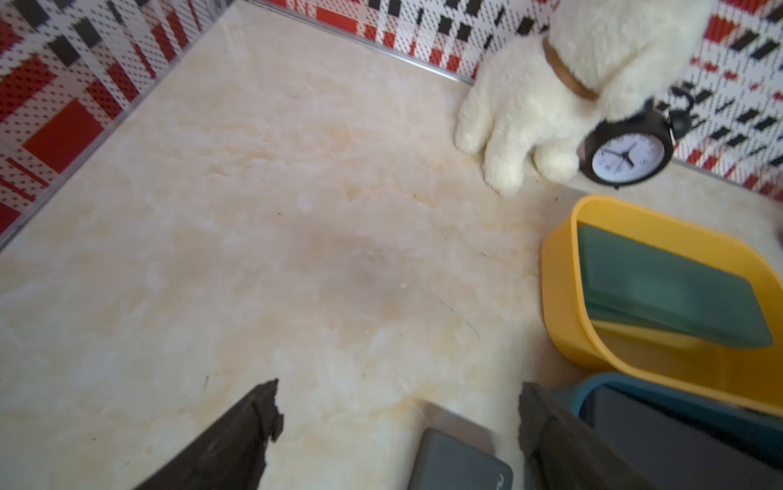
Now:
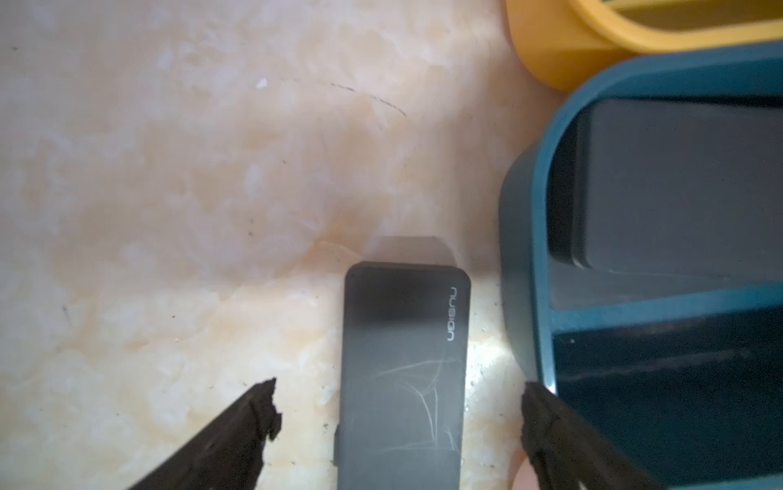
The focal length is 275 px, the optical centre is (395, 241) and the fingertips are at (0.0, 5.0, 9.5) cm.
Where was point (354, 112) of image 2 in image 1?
[450, 323]
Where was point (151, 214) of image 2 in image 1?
[305, 335]
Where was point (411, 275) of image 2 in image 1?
[474, 453]
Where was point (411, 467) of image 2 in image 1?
out of view
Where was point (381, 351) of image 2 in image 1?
out of view
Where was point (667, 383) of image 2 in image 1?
out of view
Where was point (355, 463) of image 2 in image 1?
out of view
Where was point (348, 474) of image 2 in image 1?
out of view
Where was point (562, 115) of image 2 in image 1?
[584, 386]
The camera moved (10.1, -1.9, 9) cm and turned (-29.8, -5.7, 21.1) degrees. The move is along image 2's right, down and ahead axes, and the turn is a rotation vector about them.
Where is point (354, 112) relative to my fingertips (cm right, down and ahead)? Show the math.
In image 1: (450, 323)
Lens distortion: small
Corrected for the turn = (450, 323) rotated by (29.8, 5.7, -21.1) degrees = (479, 148)
Disparity in x = 479 - 354 = 125 px
Pixels from centre = 479 - 395 = 84 px
Depth = (focal length * move right - pixels from centre * move ahead) / disparity = (275 * 10.1 - 84 * 9) / 125 = (2777.5 - 756) / 125 = 2021.5 / 125 = 16.2 cm
Right of the camera ~ -2.4 cm
Down from the camera ~ -7.1 cm
From the fingertips = (right, down, depth) - fingertips = (-2.4, -7.1, 16.2) - (0.0, 5.0, 9.5) = (-2.4, -12.1, 6.7) cm
If I closed now, would that point be between the fingertips? no
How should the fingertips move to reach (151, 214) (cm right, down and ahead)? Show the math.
In image 1: (305, 335)
Lens distortion: small
Corrected for the turn = (305, 335) rotated by (29.8, 5.7, -21.1) degrees = (350, 210)
Disparity in x = 350 - 151 = 199 px
Pixels from centre = 350 - 395 = -45 px
Depth = (focal length * move right - pixels from centre * move ahead) / disparity = (275 * 10.1 - (-45) * 9) / 199 = (2777.5 - (-405)) / 199 = 3182.5 / 199 = 16.0 cm
Right of the camera = (x - centre x) * depth / focal length = (151 - 395) * 16.0 / 275 = -14.2 cm
Down from the camera = (y - centre y) * depth / focal length = (214 - 241) * 16.0 / 275 = -1.6 cm
From the fingertips = (right, down, depth) - fingertips = (-14.2, -1.6, 16.0) - (0.0, 5.0, 9.5) = (-14.2, -6.6, 6.5) cm
If I closed now, would that point be between the fingertips? no
